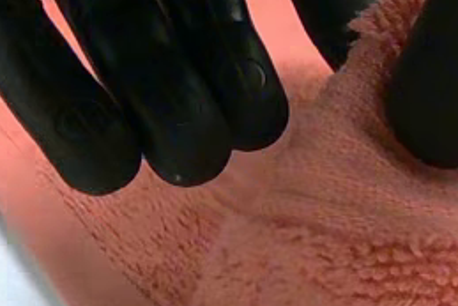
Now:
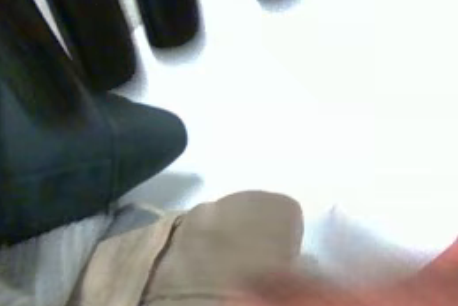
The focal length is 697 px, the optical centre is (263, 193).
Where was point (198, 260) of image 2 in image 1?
out of view
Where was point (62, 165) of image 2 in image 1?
out of view
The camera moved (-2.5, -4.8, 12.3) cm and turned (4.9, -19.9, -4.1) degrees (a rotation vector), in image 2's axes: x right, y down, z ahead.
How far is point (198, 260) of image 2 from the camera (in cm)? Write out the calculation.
Same point in image 1: out of view, so can't triangulate
Depth by eye ≈ 22.6 cm
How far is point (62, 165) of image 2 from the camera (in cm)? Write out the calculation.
Same point in image 1: out of view, so can't triangulate
Depth by eye ≈ 25.9 cm
